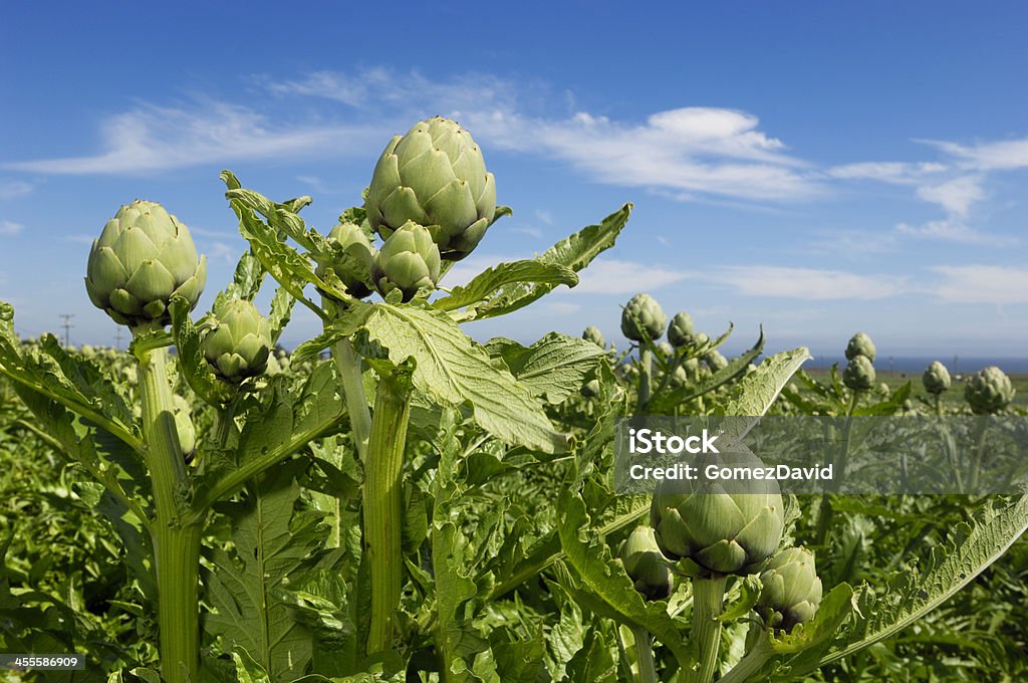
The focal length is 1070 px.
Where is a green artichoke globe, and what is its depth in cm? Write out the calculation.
Position in the image: (434, 187)
Endpoints: (391, 140), (481, 239)
Size in pixels = sqrt((481 - 391)^2 + (239 - 140)^2) = 134 px
True size ≈ 10.2 cm
Distance from the camera = focal length * true size / size in pixels = 1070 * 10.2 / 134 = 81.4 cm
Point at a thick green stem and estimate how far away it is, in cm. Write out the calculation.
Position in the image: (384, 507)
Endpoints: (378, 651), (391, 378)
Size in pixels = sqrt((391 - 378)^2 + (651 - 378)^2) = 273 px
True size ≈ 20.6 cm
Distance from the camera = focal length * true size / size in pixels = 1070 * 20.6 / 273 = 80.7 cm
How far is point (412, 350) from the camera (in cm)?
71.0
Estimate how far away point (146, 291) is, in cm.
91.5
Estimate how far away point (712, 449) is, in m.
0.85
